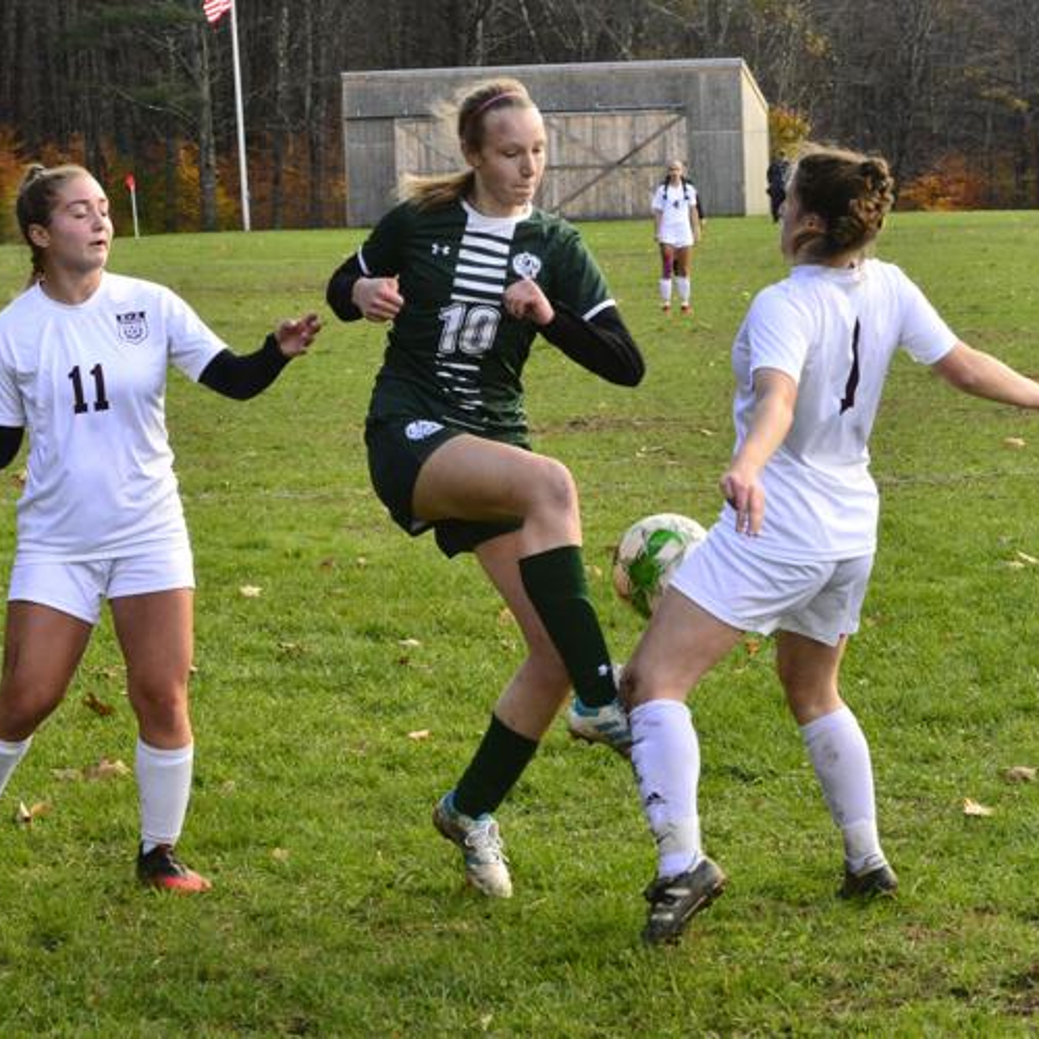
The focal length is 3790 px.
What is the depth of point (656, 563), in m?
10.547
